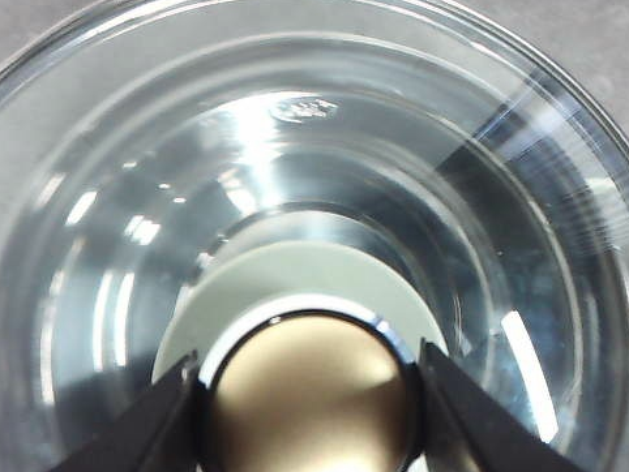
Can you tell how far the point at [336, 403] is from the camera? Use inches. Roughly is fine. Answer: 4 in or so.
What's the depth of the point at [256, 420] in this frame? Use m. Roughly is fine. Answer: I'd say 0.09 m.
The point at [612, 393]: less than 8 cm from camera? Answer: no
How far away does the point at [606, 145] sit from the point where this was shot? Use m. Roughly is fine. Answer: That's 0.18 m.
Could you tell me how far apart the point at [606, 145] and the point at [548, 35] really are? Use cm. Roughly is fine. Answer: My estimate is 23 cm.
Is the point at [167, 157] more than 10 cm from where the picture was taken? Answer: yes
